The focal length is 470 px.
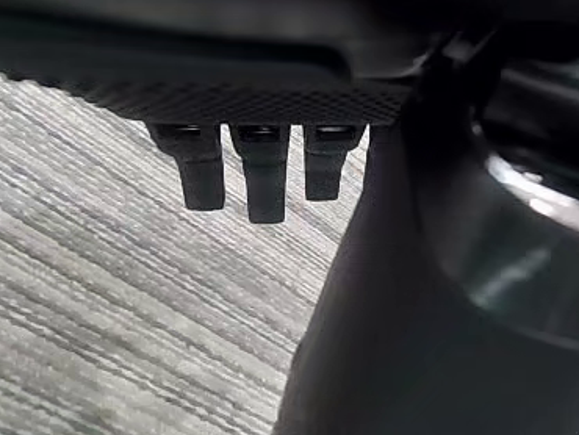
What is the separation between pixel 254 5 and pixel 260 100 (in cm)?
2.5

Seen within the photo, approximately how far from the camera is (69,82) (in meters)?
0.068

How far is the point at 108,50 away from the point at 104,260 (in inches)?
7.32

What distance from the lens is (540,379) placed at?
54 mm

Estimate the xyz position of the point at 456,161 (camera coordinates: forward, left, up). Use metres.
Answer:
(0.053, -0.019, 0.006)

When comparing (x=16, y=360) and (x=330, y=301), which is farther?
(x=16, y=360)

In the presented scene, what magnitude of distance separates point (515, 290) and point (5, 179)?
228 millimetres

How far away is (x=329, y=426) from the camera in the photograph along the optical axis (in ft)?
0.229

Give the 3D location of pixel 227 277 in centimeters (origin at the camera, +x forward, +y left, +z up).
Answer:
(26.6, 3.4, -3.2)

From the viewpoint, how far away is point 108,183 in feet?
0.814

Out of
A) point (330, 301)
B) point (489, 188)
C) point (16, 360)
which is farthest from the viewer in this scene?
point (16, 360)

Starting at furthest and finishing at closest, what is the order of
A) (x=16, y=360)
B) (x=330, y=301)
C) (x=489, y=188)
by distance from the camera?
1. (x=16, y=360)
2. (x=330, y=301)
3. (x=489, y=188)

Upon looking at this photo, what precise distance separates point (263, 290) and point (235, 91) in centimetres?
21.4

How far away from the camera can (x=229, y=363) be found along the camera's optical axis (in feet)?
0.801

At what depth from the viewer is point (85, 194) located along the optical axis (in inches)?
9.38

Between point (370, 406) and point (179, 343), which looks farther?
point (179, 343)

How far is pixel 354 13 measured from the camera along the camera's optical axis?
52mm

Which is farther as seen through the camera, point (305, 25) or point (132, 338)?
point (132, 338)

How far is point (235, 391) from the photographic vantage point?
0.240 metres

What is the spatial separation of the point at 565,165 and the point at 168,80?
5.5cm

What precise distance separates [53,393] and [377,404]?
172 mm

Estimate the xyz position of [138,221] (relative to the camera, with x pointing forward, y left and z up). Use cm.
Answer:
(24.8, 7.7, -0.1)

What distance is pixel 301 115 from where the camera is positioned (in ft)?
0.266
